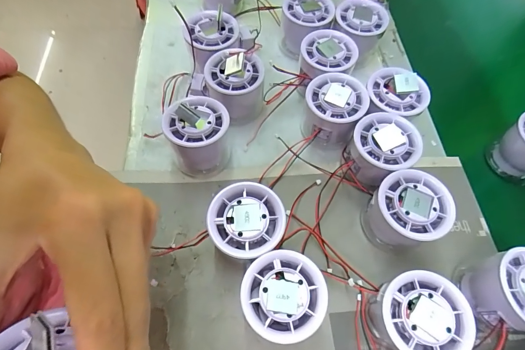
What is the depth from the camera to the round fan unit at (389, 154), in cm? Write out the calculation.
Edge pixels: (351, 170), (418, 131)
Physical size across the line of sight ≈ 7.2 cm
Apparent size = √((418 − 351)² + (170 − 131)²) = 78 px
Focal length ≈ 310 px
Distance = focal length × physical size ÷ apparent size = 310 × 7.2 ÷ 78 = 28.6 cm
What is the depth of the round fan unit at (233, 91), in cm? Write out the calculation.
Edge pixels: (234, 48), (235, 124)
Physical size across the line of sight ≈ 7.7 cm
Apparent size = √((235 − 234)² + (124 − 48)²) = 76 px
Distance = focal length × physical size ÷ apparent size = 310 × 7.7 ÷ 76 = 31.4 cm
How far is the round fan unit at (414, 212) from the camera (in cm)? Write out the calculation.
Edge pixels: (361, 214), (455, 214)
Physical size across the line of sight ≈ 8.0 cm
Apparent size = 455 − 361 = 94 px
Distance = focal length × physical size ÷ apparent size = 310 × 8.0 ÷ 94 = 26.4 cm
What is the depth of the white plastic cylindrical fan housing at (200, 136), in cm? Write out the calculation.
Edge pixels: (196, 96), (196, 177)
Physical size across the line of sight ≈ 7.5 cm
Apparent size = 177 − 96 = 81 px
Distance = focal length × physical size ÷ apparent size = 310 × 7.5 ÷ 81 = 28.7 cm
